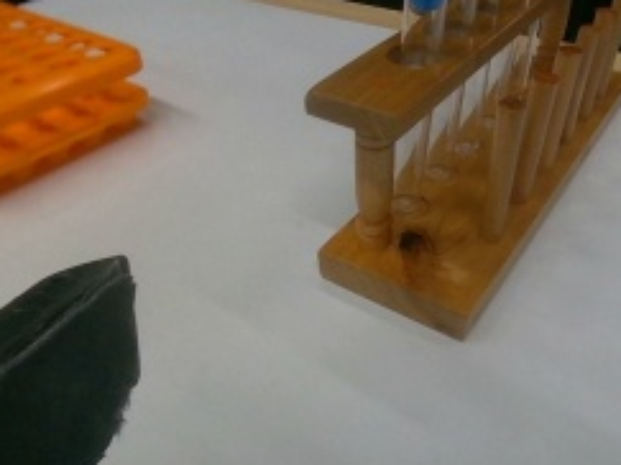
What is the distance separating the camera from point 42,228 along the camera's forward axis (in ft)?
0.927

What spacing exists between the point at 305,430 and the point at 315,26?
1.262ft

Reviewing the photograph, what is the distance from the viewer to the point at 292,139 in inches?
13.09

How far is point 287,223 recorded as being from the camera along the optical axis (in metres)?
0.270

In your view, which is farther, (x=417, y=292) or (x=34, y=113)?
(x=34, y=113)

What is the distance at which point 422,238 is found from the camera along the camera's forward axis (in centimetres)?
22.9

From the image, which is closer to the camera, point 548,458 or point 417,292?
point 548,458

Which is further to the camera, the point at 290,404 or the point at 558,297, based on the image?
the point at 558,297

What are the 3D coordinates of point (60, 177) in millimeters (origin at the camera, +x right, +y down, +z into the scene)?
(-138, -30, 318)

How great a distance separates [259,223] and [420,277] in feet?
0.303

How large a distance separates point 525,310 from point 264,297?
105mm

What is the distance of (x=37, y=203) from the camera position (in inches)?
11.83

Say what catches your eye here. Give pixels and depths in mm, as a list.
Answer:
- wooden rack [471,159]: 273 mm

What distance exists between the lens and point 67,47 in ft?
1.142

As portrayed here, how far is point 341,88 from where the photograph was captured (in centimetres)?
18.3

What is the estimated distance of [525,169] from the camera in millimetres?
229

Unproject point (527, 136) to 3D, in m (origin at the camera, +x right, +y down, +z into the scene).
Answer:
(0.087, -0.038, 0.218)

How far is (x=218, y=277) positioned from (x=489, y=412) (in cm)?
12.5
